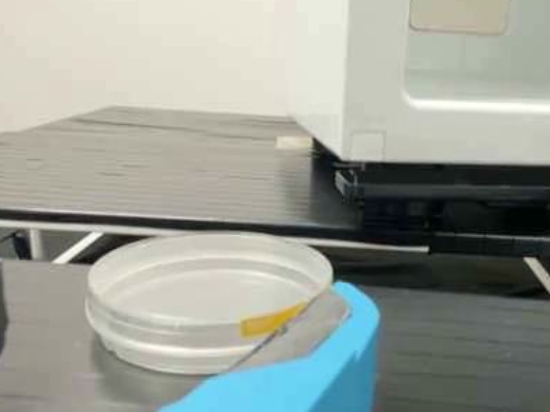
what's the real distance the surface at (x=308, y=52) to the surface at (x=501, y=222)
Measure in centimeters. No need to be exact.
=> Close to 18 centimetres.
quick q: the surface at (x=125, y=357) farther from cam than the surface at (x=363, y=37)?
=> No.
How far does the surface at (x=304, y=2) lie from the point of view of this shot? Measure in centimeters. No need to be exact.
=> 48 centimetres from the camera.
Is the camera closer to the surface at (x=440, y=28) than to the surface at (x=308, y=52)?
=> No.
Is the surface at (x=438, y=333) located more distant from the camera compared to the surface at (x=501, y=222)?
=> No.
